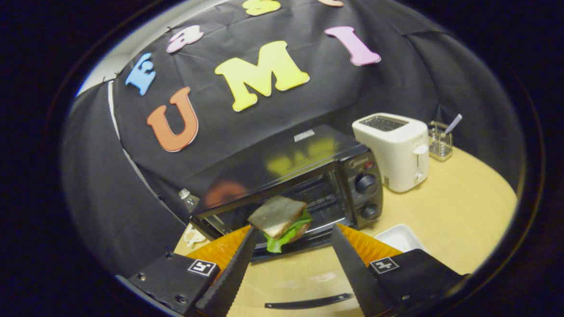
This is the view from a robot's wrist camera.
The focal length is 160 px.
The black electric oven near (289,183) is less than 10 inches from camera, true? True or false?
True.

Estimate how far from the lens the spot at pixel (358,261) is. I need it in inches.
Roughly 2.6 inches.

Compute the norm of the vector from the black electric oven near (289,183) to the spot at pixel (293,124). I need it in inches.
Roughly 17.5 inches.

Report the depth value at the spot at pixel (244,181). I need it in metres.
Roughly 0.263 metres.

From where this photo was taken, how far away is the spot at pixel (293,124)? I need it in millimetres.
Roughly 603 millimetres.

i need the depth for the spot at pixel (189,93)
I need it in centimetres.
Roughly 57.2 centimetres.

